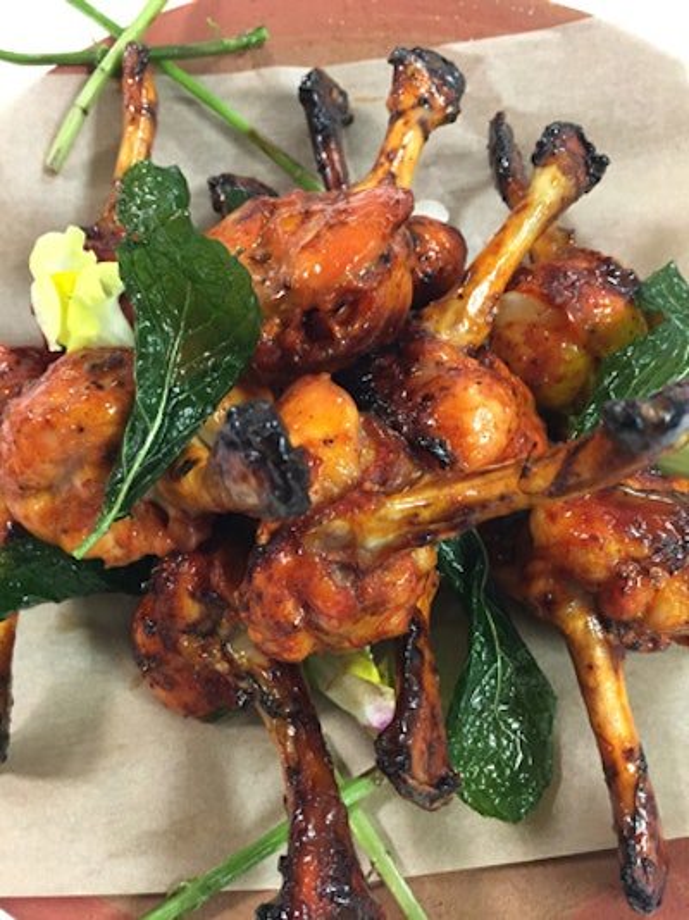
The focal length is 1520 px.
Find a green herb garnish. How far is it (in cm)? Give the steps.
Location: (173, 329)
Edge pixels: (80, 557), (176, 167)
Size in pixels = sqrt((176 - 80)**2 + (557 - 167)**2) = 402 px
Real size ~ 8.2 cm
Distance from the camera = focal length * real size / size in pixels = 1520 * 8.2 / 402 = 31.0 cm
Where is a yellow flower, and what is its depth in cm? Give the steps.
Location: (76, 293)
Edge pixels: (45, 233), (102, 345)
Size in pixels = sqrt((102 - 45)**2 + (345 - 233)**2) = 126 px
Real size ~ 3.0 cm
Distance from the camera = focal length * real size / size in pixels = 1520 * 3.0 / 126 = 36.2 cm
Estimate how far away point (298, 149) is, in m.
0.419
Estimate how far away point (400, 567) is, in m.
0.311
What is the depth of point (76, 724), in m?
0.375
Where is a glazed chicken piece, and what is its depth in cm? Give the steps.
Location: (459, 333)
Edge pixels: (421, 460), (572, 126)
Size in pixels = sqrt((572 - 421)**2 + (460 - 126)**2) = 367 px
Real size ~ 8.3 cm
Distance from the camera = focal length * real size / size in pixels = 1520 * 8.3 / 367 = 34.4 cm
